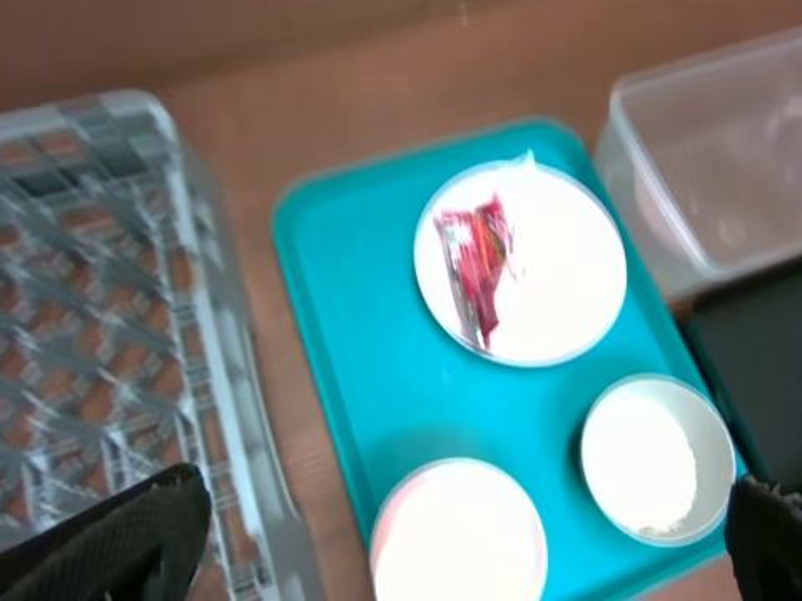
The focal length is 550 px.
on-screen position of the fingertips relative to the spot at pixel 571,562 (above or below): above
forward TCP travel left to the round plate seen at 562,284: 369 mm
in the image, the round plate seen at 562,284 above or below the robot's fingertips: above
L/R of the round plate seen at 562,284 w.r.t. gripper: right
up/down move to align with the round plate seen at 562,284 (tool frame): 126 mm down
